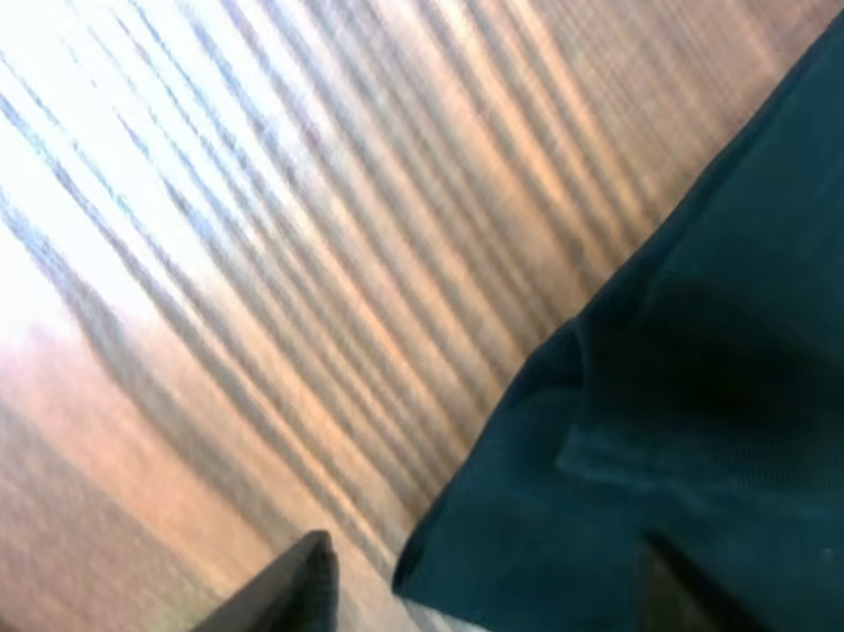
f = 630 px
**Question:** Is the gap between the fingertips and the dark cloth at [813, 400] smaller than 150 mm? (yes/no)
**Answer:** Yes

